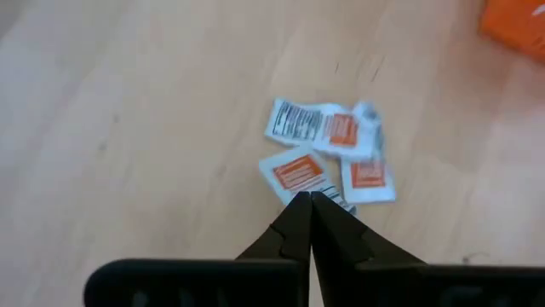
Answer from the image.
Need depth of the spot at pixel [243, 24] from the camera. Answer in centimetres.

16.7 centimetres

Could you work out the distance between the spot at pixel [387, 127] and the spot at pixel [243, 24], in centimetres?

10.8 centimetres

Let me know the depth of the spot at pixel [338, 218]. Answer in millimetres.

79 millimetres

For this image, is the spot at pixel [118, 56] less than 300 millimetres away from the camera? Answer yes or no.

yes

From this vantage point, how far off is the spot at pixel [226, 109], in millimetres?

159 millimetres

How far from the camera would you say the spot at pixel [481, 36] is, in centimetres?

18.7 centimetres

